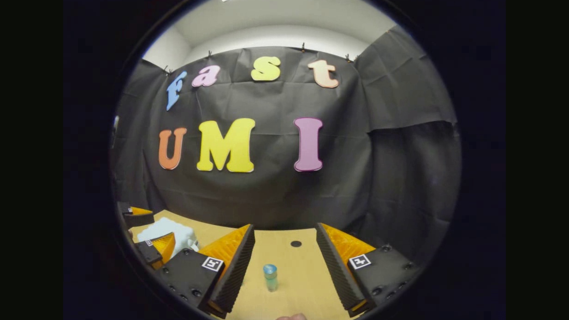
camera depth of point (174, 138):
31 inches
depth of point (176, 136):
31 inches
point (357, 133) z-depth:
33 inches
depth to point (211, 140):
31 inches
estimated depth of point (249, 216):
32 inches
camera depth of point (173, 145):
31 inches
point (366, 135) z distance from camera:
33 inches
